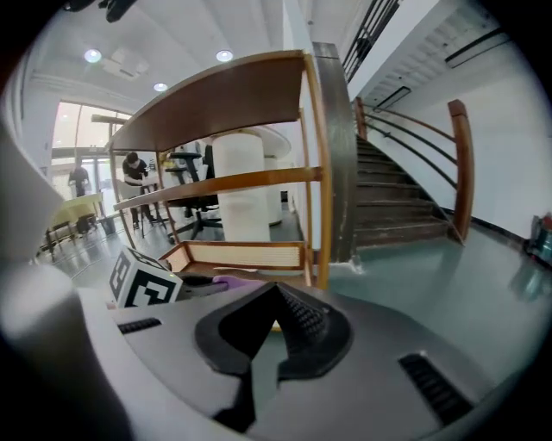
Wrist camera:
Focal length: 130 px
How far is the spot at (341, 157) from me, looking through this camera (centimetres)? 51.5 centimetres
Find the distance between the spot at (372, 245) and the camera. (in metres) 0.746 metres
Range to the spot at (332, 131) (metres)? 0.490 metres
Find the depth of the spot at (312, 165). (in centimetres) 54.8 centimetres
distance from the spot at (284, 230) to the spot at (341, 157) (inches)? 33.8 inches
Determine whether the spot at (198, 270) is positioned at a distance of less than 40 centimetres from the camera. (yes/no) no
